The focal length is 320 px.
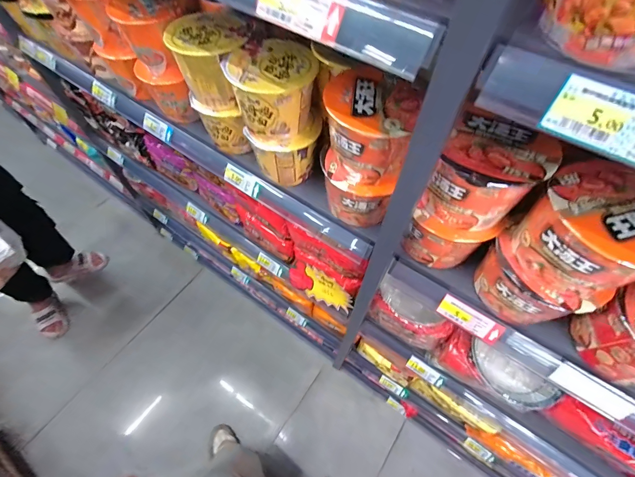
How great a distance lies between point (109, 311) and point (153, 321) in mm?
215

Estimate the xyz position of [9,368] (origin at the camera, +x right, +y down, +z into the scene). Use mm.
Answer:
(-1354, 572, 1402)

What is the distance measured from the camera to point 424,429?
1.27 metres

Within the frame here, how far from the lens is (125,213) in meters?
1.76

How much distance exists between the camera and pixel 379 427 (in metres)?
1.29

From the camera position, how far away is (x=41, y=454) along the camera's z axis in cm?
134.5

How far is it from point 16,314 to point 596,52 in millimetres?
1997

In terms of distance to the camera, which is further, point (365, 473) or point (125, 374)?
point (125, 374)

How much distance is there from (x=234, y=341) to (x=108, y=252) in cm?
81.6

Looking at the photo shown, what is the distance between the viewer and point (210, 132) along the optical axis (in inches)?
23.95

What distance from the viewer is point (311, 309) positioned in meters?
1.11

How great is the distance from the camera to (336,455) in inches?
50.65

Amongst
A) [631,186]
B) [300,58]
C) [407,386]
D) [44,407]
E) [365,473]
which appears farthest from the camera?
[44,407]

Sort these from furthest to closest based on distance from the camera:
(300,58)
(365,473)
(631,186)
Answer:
(365,473)
(300,58)
(631,186)

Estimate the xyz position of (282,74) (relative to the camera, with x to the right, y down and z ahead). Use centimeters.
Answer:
(-4.9, -23.0, 44.6)

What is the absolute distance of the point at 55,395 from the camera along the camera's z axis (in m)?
1.43

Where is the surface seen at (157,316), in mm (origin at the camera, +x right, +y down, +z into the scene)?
(-815, 397, 1620)

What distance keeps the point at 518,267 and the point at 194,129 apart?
671 millimetres

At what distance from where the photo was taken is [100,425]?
4.753ft

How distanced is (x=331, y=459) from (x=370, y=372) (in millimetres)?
397

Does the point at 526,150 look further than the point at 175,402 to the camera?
No

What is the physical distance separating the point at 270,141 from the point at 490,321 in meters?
0.45

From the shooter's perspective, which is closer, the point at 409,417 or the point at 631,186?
the point at 631,186
